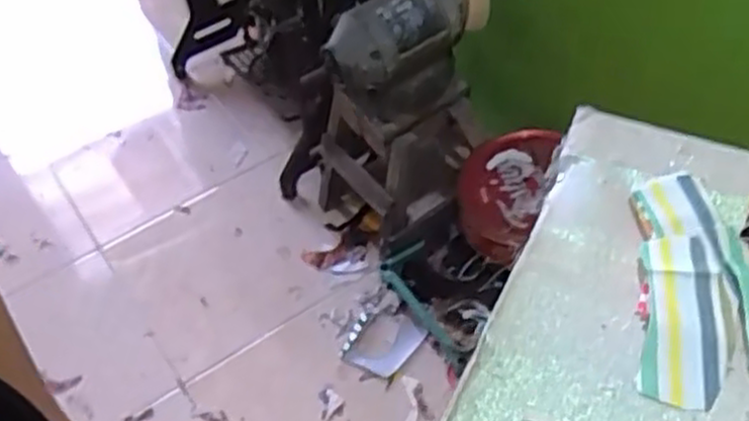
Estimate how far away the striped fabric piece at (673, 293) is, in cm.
57.0
